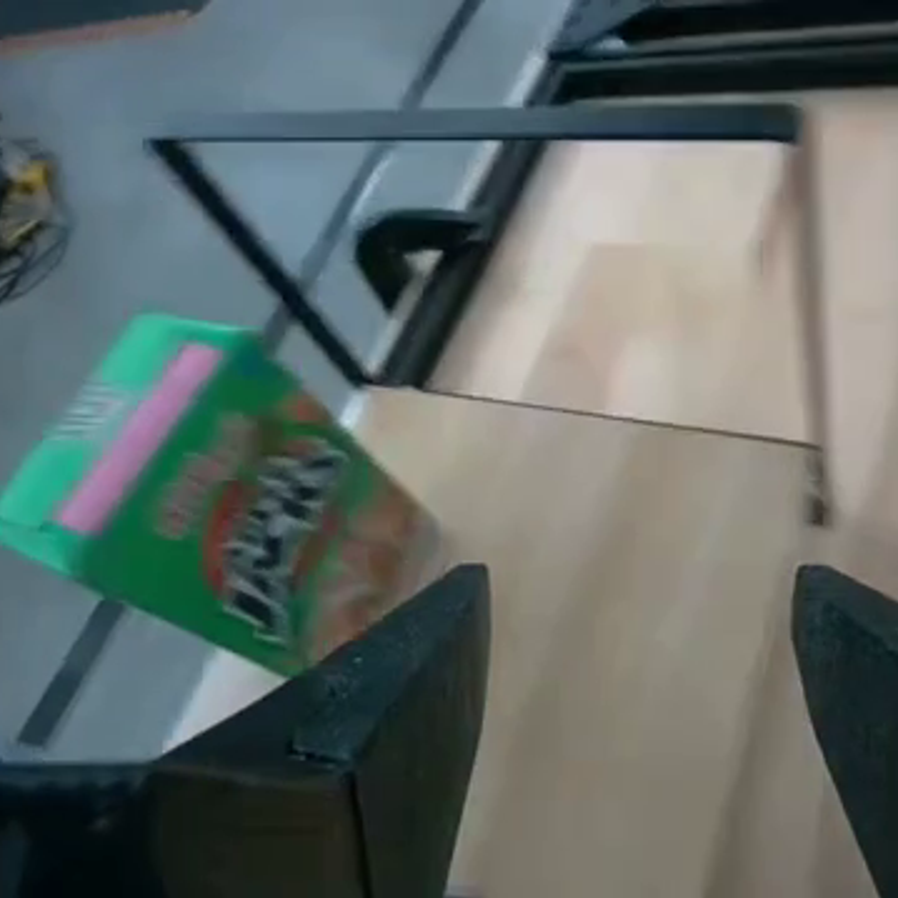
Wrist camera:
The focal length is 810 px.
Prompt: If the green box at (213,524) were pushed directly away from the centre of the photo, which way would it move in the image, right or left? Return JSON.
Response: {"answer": "left"}

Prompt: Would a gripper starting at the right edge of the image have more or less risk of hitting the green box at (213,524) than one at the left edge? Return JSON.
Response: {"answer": "less"}

